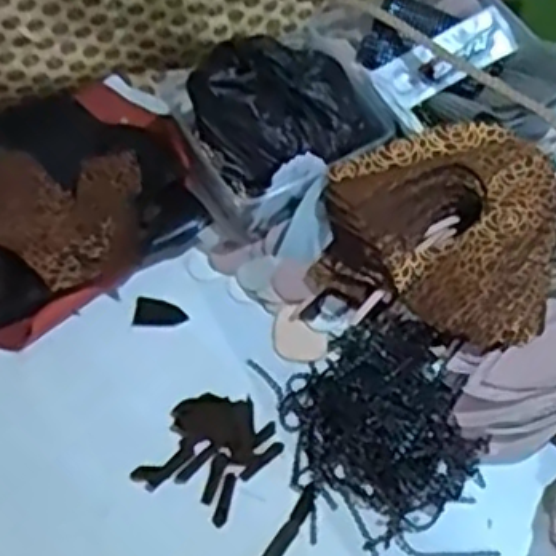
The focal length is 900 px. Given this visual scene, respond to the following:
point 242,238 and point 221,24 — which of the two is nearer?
point 242,238

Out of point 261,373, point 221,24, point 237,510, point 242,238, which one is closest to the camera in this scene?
point 237,510

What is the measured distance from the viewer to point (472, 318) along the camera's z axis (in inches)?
26.24

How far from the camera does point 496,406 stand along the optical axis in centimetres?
65.3

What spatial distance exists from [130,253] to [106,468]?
17.7 cm

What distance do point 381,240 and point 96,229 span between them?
231mm

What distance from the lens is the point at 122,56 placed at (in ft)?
2.865

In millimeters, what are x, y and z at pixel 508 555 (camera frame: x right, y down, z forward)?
(164, 197, 627)

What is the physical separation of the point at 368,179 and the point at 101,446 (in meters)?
0.297

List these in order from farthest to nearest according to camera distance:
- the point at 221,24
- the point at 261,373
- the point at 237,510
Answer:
the point at 221,24 > the point at 261,373 > the point at 237,510

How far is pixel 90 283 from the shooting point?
730 mm

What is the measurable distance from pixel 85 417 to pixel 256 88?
29.7cm

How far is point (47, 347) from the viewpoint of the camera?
28.27 inches

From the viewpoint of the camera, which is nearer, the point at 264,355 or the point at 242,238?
the point at 264,355

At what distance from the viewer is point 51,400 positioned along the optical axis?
69.0 centimetres

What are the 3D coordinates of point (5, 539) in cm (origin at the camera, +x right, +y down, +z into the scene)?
(-18.7, 18.0, 62.3)

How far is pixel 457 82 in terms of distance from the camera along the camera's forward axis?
849mm

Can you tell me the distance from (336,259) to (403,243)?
57 mm

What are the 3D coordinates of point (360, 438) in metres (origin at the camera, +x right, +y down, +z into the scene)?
(0.061, 0.118, 0.656)

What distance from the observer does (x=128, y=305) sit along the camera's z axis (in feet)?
2.437

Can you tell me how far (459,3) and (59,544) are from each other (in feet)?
2.076

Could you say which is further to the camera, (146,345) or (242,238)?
(242,238)

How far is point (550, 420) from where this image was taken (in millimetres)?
661
